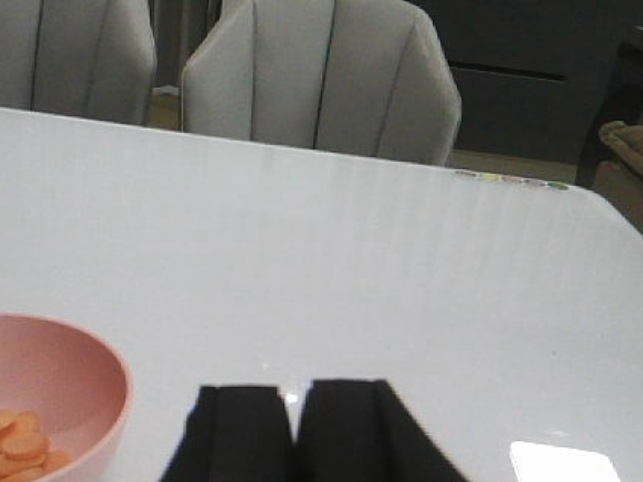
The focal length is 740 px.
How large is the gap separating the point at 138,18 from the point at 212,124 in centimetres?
22.7

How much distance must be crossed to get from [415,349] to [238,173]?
14.07 inches

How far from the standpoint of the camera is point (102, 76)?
1.286 meters

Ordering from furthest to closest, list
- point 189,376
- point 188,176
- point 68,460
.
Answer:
point 188,176 → point 189,376 → point 68,460

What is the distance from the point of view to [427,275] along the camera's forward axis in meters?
0.642

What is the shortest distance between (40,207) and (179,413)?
31.3cm

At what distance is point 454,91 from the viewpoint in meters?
1.234

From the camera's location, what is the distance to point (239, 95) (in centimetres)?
127.7

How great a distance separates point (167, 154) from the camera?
0.835m

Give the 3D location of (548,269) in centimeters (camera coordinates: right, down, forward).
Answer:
(20.5, 2.6, 69.1)

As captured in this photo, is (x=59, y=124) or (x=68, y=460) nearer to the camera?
(x=68, y=460)

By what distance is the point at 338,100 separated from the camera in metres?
1.323

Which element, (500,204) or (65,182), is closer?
(65,182)

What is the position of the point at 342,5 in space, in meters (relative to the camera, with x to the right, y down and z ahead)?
(0.037, -0.419, 1.330)

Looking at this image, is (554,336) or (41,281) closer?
(41,281)

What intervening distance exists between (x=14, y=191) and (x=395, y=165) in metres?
0.447

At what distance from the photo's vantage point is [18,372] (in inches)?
14.95

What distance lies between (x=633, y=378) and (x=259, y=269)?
28.5 centimetres

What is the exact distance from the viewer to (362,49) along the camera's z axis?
4.282 feet

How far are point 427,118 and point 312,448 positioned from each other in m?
1.185

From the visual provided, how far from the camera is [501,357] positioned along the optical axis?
53.7cm

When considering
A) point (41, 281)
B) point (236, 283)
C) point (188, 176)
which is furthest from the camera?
point (188, 176)

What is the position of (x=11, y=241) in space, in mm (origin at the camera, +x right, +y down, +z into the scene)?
(-248, 0, 585)
